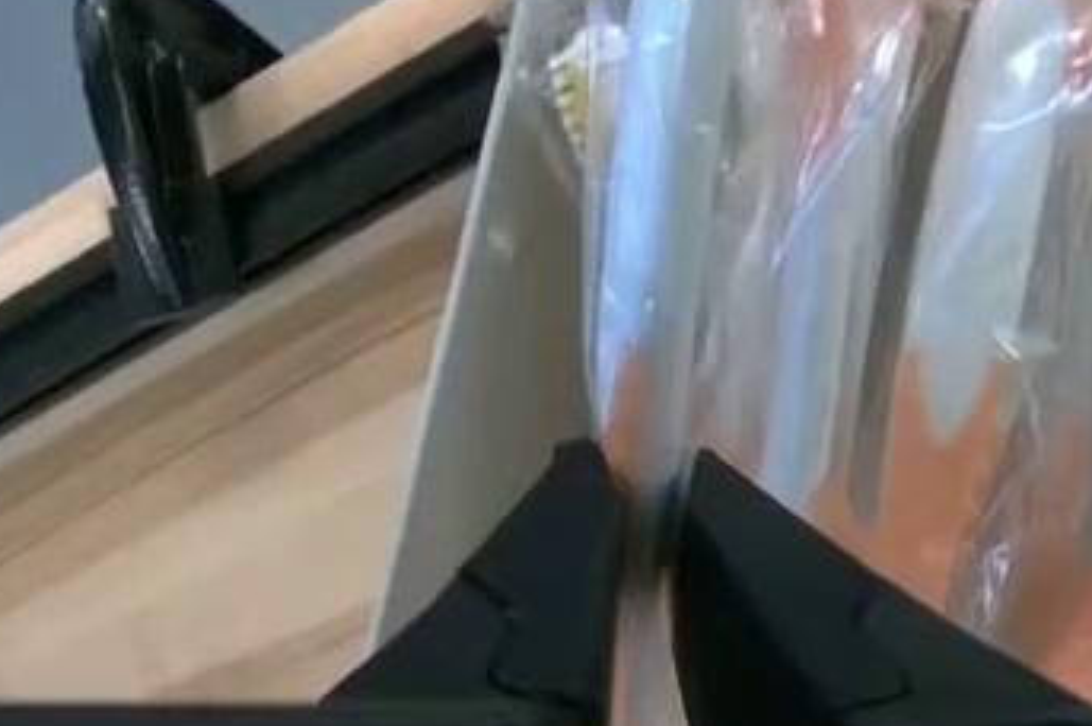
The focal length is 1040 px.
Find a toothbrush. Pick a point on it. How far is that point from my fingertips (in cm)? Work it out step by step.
Where the fingertips would meet: at (640, 513), depth ≈ 11.0 cm
Toothbrush: at (994, 163), depth ≈ 12.4 cm
Ahead = object depth - fingertip depth = 12.4 - 11.0 = 1.4 cm
Right of the fingertips ≈ 4.4 cm
Down from the fingertips ≈ -4.0 cm
Total distance = sqrt(ahead^2 + right^2 + down^2) = sqrt(1.4^2 + 4.4^2 + (-4.0)^2) = 6.1 cm
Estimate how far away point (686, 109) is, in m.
0.111
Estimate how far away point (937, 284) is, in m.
0.128
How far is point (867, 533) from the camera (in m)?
0.132
